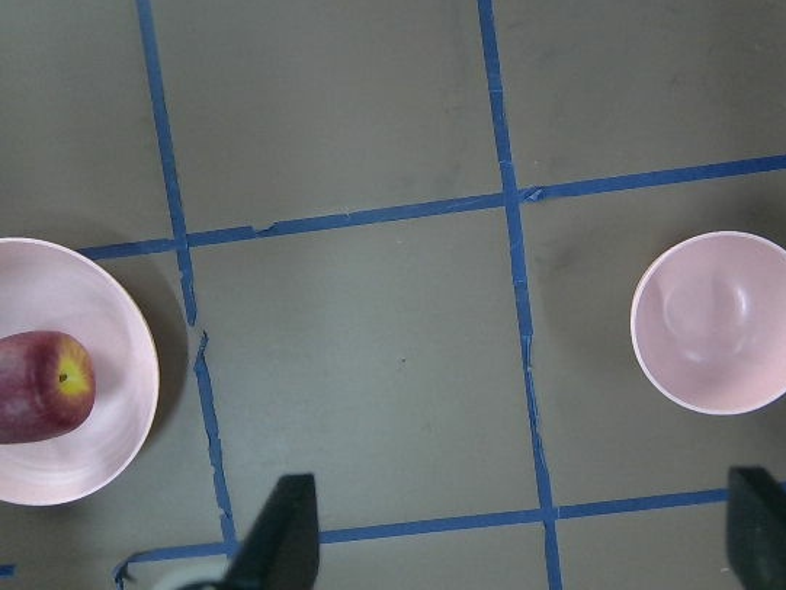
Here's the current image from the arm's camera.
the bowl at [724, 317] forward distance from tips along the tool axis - 12.6 in
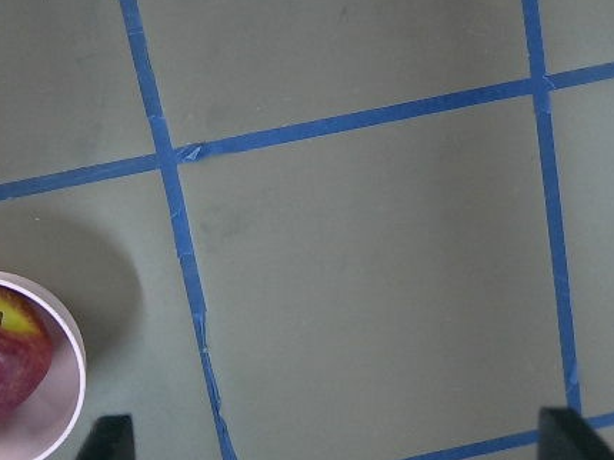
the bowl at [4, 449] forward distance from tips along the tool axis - 8.2 in
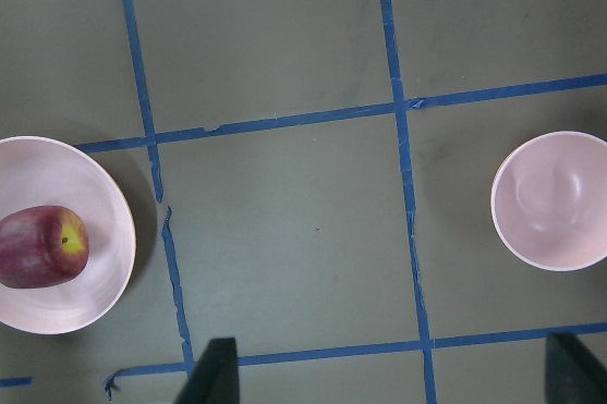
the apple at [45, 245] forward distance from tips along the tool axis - 10.5 in
